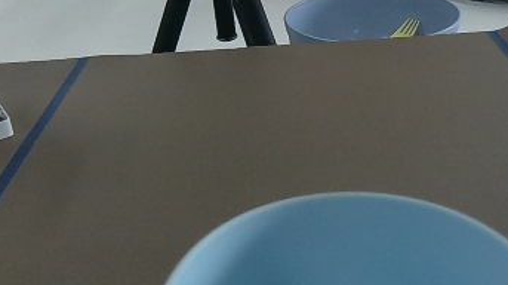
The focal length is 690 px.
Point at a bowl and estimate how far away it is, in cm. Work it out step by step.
Pixel: (348, 15)
Endpoints: (284, 20), (457, 7)
Apparent size = √((457 - 284)² + (20 - 7)²) = 173 px
Real size ≈ 19.7 cm
Distance = focal length · real size / apparent size = 690 · 19.7 / 173 = 78.6 cm
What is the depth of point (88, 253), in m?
0.39
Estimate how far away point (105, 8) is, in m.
1.18
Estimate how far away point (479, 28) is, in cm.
99.8
